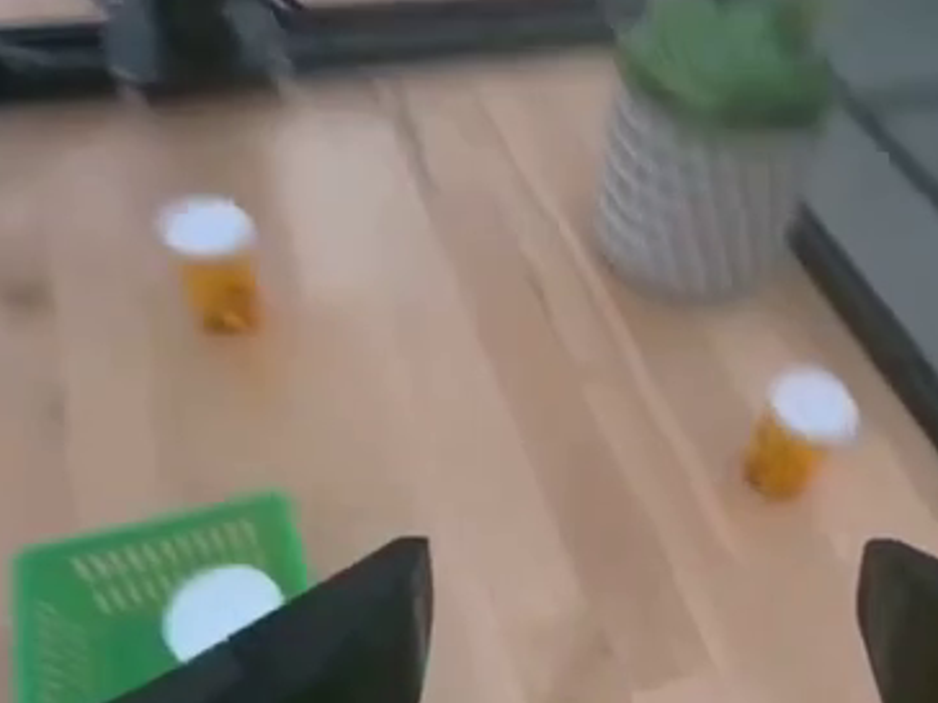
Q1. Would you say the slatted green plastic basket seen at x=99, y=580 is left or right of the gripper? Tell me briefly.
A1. For the slatted green plastic basket, it's left.

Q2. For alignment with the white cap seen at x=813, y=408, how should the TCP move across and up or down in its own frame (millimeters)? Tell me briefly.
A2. You'd move 119 millimetres right and 75 millimetres down.

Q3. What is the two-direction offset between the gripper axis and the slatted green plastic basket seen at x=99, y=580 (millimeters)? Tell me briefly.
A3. It's 212 millimetres left and 124 millimetres down.

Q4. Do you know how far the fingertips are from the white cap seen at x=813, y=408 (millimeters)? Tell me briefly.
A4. 348 millimetres.

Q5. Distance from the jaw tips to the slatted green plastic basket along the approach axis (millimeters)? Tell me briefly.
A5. 224 millimetres forward.

